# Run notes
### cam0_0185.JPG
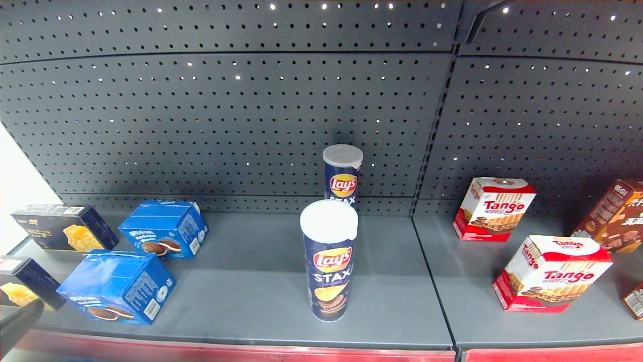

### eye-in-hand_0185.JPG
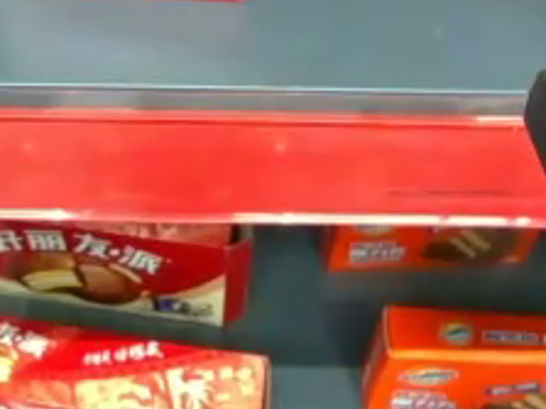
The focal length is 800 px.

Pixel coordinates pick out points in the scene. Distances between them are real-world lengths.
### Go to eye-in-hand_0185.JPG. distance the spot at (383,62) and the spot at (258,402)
31.8 centimeters

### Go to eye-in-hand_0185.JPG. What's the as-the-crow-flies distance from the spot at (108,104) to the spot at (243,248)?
35.9 centimeters

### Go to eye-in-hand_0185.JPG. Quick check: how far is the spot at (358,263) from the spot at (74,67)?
48.8 centimeters

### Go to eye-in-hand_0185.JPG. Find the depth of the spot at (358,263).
74.7 centimeters

